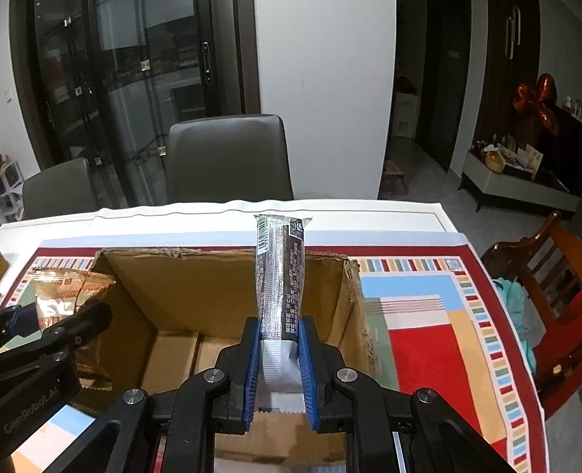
Question: What's the distance to the long dark bar wrapper at <281, 279> from the camera position (meters)?
Answer: 0.122 m

Question: How far does the box at <196, 283> lie from the point of view of this shot (meters)?
Answer: 0.232 m

Question: Camera distance of pixel <83, 354> (meters)?
Answer: 0.118 m

Question: is pixel <464, 403> more distant from the lens than pixel <416, 396>
Answer yes or no.
Answer: yes

Question: Could you work out the distance between the long dark bar wrapper at <281, 279> and the box at <196, 283> (meters)?
Answer: 0.139 m

Question: Which is closest to the camera between pixel <400, 79> and pixel <103, 287>?
Answer: pixel <103, 287>

Question: Tell me how far into the scene pixel <402, 63> sits, measured from the camera. (in meters)
Answer: 2.761 m

Question: I want to know how far pixel <329, 340> is from the camera. (in meters)
Answer: 0.278 m

